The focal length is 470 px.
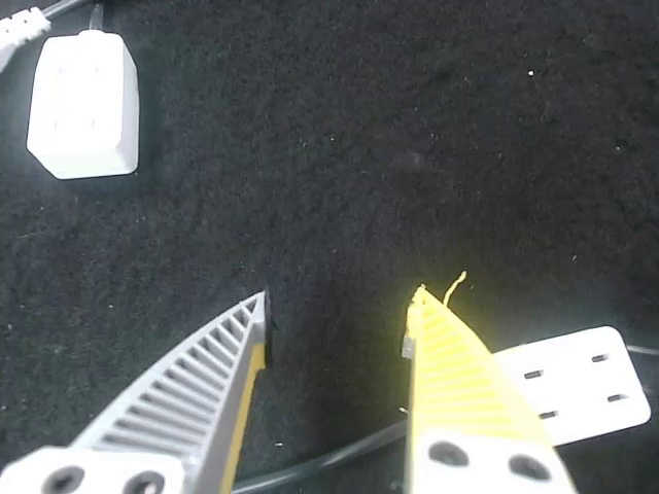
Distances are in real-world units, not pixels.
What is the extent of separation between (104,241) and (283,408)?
85 millimetres

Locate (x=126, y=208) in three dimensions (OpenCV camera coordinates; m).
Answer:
(-0.069, -0.012, 0.171)

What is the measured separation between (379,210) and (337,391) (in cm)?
6.7

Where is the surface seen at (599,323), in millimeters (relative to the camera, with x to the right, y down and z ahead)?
(101, 30, 168)

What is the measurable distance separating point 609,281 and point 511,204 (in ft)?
0.15

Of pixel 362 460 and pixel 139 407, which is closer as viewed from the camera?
pixel 139 407

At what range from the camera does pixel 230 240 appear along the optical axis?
17.0cm

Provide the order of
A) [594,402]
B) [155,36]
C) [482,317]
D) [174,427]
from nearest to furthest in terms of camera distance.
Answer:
[174,427] < [594,402] < [482,317] < [155,36]

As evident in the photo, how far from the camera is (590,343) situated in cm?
14.6

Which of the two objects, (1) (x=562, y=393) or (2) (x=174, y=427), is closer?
(2) (x=174, y=427)

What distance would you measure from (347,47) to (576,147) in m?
0.10

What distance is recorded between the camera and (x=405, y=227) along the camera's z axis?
17.6 centimetres

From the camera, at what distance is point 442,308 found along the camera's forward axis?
112mm

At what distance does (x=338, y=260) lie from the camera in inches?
6.68

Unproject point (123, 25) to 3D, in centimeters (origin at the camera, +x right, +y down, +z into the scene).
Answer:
(-8.0, -8.9, 19.5)

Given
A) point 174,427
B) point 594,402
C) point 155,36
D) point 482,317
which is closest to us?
point 174,427

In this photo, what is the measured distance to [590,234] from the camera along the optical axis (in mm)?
179

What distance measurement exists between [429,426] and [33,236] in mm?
149

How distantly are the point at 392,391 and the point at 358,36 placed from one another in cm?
14.6

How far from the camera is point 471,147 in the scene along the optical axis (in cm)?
18.8

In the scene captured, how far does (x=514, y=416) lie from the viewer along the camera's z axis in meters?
0.08

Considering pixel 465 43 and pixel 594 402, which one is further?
pixel 465 43

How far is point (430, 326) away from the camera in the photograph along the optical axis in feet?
0.35
